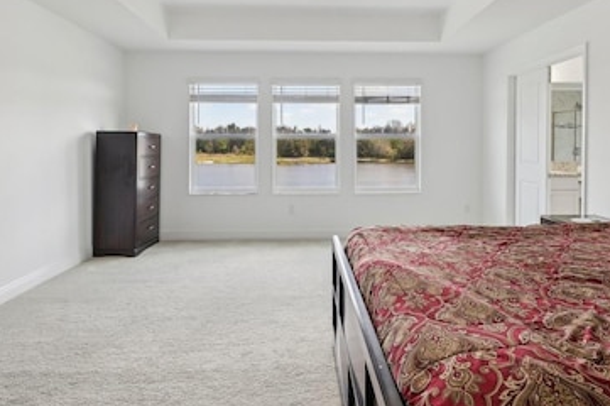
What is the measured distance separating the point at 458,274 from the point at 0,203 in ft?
11.7

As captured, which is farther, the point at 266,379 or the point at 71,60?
the point at 71,60

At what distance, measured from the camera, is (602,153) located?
4.03 metres

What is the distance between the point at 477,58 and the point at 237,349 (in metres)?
5.15

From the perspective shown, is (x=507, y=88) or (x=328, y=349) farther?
(x=507, y=88)

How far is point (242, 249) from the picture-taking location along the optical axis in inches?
238

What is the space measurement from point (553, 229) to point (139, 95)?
5.25 meters

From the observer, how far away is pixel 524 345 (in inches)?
50.4

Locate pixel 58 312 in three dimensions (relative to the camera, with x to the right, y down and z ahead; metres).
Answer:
(-1.78, 0.77, 3.90)

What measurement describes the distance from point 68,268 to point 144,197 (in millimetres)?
1118

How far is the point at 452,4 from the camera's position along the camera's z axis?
5.30 m

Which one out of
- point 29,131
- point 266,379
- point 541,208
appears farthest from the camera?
point 541,208

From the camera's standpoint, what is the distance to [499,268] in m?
2.12

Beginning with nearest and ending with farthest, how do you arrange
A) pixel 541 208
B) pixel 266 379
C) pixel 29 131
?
1. pixel 266 379
2. pixel 29 131
3. pixel 541 208

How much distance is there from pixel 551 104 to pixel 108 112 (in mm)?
5034

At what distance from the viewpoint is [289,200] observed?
22.1 feet

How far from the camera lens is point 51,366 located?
9.84 feet

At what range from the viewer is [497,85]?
6114mm

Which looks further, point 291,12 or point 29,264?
point 291,12

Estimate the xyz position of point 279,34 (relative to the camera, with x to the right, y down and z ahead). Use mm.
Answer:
(-287, -1952, 5781)

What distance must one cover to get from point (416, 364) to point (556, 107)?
18.2ft

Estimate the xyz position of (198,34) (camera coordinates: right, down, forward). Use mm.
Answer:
(-1207, -1928, 5735)

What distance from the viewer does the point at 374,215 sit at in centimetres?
681
